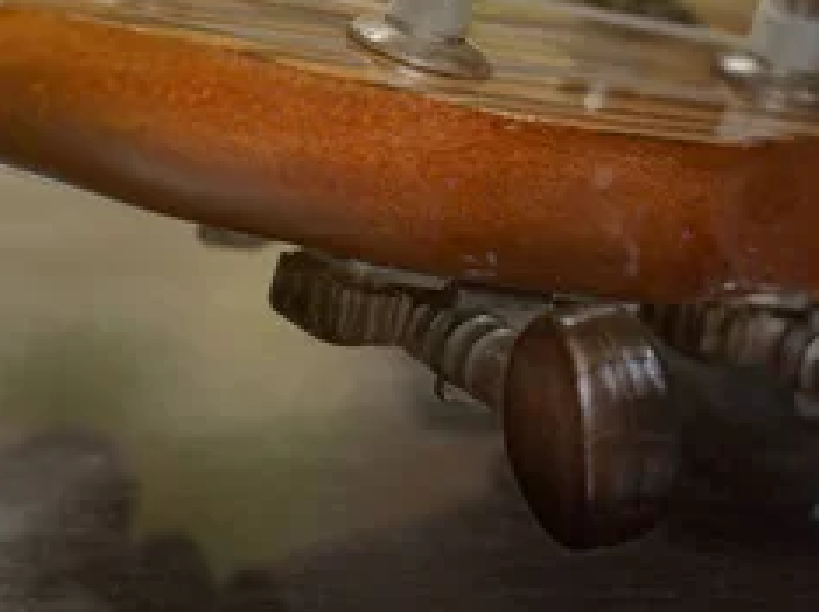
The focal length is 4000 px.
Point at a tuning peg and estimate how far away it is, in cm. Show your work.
Location: (530, 382)
Endpoints: (288, 253), (673, 477)
Size in pixels = √((673 − 288)² + (477 − 253)²) = 445 px
True size ≈ 3.8 cm
Depth = focal length × true size / size in pixels = 4000 × 3.8 / 445 = 34.2 cm
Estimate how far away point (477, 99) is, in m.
0.366
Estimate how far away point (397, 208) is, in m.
0.364
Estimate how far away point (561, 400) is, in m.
0.343
